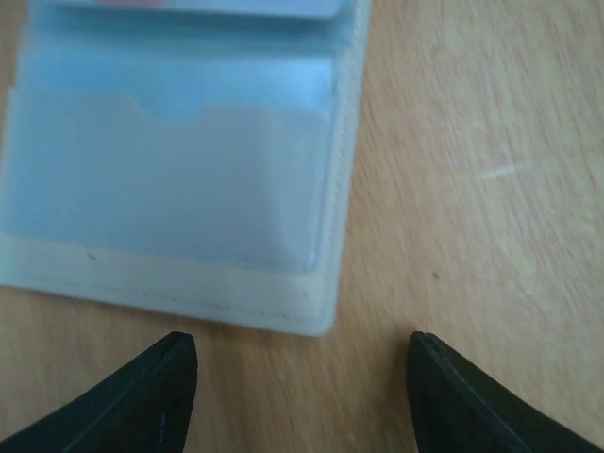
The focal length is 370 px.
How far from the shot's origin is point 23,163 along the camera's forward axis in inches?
4.44

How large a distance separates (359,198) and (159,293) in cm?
6.2

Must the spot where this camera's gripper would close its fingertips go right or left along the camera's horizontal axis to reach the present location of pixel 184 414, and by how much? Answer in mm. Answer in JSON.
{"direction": "left", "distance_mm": 28}

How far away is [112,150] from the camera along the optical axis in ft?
0.36

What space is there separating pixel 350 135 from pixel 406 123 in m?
0.02

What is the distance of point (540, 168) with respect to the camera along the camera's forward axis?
0.315 ft

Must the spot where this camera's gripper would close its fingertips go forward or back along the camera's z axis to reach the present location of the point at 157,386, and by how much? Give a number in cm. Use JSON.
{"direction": "back", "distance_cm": 2.4}

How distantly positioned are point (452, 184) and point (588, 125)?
0.123 feet

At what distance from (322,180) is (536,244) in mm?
58

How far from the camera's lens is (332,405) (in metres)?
0.10

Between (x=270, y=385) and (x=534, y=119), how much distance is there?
10.1cm

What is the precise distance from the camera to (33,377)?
0.359 ft

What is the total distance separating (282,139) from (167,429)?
0.07 meters

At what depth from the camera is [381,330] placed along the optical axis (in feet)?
0.32

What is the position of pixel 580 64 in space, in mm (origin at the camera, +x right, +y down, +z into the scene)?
(74, -42, 96)

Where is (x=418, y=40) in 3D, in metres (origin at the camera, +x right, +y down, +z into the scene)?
(0.033, -0.051, 0.101)

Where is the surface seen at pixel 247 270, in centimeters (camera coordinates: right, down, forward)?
(-1.4, 1.3, 10.2)

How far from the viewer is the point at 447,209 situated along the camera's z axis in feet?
0.32

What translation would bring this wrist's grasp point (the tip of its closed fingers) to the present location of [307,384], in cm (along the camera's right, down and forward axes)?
(0.2, 1.0, 0.4)

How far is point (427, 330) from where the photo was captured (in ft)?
0.32

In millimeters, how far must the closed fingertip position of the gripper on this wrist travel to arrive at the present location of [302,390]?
12

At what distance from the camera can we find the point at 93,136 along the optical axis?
0.11 meters
